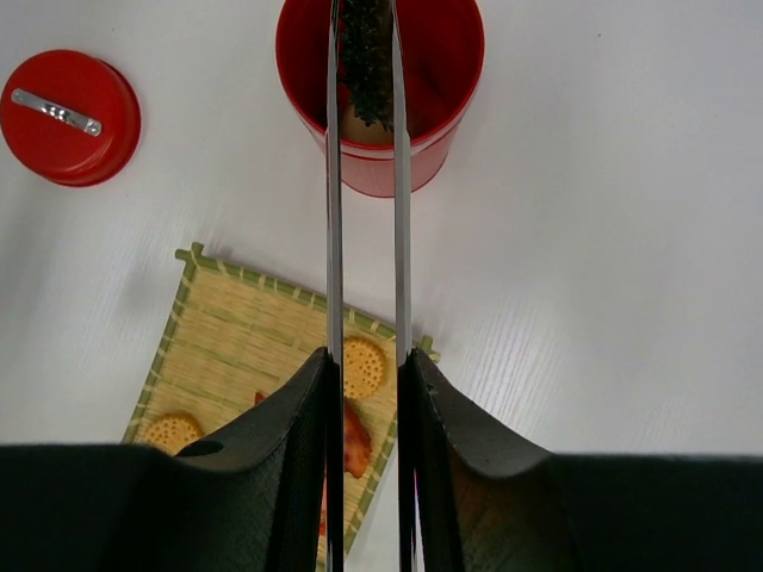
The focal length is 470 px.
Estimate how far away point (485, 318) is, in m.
0.386
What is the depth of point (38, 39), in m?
0.391
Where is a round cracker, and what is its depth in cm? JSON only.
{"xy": [364, 356], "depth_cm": 36.9}
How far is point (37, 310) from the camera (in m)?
0.399
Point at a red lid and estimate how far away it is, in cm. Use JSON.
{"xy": [69, 112], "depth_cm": 35.7}
